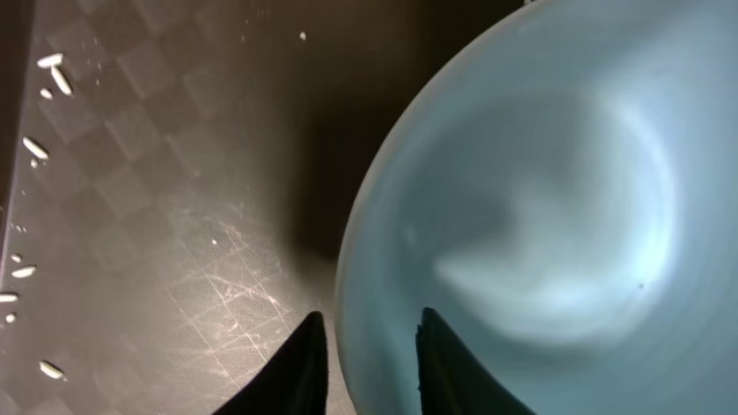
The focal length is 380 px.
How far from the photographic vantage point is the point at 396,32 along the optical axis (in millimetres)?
107

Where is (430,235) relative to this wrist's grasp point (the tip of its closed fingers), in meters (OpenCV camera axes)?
(0.019, -0.026, 0.013)

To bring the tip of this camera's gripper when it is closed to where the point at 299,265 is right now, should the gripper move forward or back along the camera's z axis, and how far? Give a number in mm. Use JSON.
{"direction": "forward", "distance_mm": 23}

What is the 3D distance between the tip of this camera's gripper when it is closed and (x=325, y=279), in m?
0.030

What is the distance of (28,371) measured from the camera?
4.65 inches

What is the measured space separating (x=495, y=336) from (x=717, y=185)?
7.6cm

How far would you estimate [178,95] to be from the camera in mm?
106

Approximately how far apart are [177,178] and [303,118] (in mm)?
41

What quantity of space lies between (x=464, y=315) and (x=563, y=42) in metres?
0.080

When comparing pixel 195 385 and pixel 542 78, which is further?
pixel 195 385

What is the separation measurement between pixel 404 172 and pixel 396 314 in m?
0.039

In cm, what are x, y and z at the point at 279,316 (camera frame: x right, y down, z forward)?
(-2.8, 3.6, 12.0)

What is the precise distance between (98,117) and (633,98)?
0.492ft

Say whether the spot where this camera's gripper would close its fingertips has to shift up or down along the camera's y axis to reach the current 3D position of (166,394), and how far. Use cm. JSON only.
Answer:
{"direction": "down", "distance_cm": 2.8}

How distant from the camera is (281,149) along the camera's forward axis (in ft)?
0.363

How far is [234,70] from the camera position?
0.346 ft

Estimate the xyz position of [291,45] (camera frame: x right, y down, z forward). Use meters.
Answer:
(-0.021, -0.045, 0.105)

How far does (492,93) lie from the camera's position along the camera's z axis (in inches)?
3.91

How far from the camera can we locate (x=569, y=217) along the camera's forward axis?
110 mm

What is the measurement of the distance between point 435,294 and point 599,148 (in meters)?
0.063

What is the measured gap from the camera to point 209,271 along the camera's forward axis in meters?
0.116

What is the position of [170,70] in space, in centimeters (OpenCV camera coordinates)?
(-5.5, -3.8, 10.4)

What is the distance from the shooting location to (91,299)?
11.5 centimetres

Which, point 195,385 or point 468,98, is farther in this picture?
point 195,385
